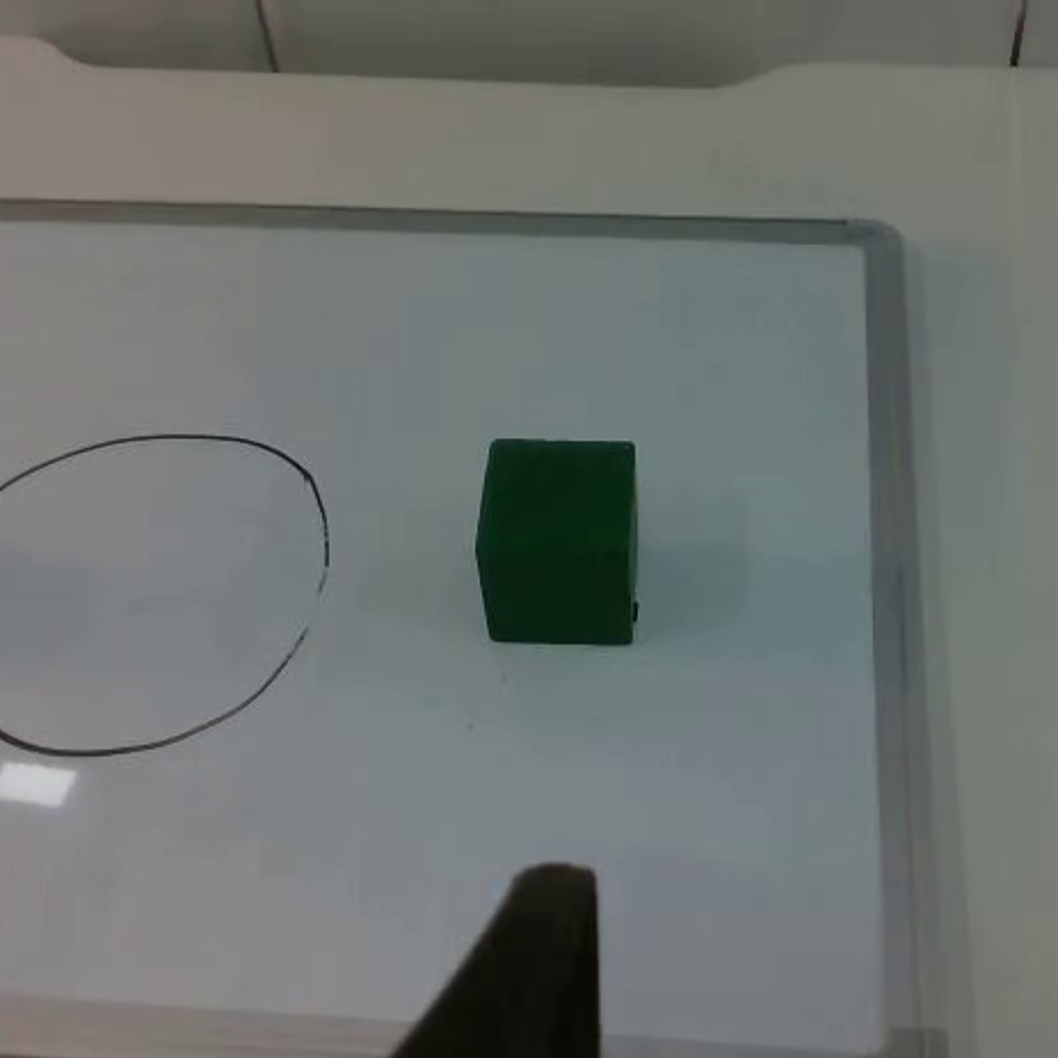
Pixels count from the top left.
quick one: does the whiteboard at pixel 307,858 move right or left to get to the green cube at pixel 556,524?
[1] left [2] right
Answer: 2
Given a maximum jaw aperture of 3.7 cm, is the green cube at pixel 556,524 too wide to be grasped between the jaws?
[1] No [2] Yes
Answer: 2
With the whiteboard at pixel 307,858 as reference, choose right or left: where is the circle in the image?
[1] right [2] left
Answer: 2
